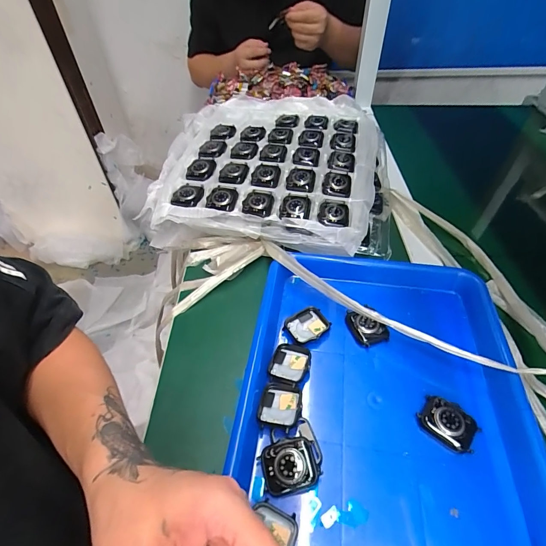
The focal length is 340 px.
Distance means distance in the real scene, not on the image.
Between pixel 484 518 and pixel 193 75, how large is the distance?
1350 millimetres

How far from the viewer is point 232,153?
1.677 feet

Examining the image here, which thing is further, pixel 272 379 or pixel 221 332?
pixel 221 332

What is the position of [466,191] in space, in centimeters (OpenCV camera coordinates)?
(58.8, -24.8, 102.1)

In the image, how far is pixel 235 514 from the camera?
16.7 cm

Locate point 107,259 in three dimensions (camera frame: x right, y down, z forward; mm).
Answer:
(-714, -60, 1450)

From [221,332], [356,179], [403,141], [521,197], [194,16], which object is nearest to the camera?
[221,332]

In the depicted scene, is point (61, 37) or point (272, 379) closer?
point (272, 379)

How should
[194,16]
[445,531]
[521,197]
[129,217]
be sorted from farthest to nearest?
[129,217] > [194,16] > [521,197] > [445,531]

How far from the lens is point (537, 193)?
0.766 meters

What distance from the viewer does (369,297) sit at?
427 mm

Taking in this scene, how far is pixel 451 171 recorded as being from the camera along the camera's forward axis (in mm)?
996

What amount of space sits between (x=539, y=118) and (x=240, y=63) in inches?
28.73

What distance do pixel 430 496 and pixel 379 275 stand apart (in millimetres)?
227

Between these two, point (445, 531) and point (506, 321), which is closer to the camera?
point (445, 531)

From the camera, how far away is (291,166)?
0.478 metres

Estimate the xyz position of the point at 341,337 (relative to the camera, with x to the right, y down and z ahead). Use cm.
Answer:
(7.5, 7.0, 36.9)

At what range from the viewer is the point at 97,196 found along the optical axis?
1.292 meters

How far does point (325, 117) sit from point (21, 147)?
1142mm

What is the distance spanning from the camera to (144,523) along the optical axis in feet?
0.558

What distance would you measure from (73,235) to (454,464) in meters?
1.545

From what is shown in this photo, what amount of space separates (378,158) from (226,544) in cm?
52.5

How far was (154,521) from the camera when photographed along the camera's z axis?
0.560 feet
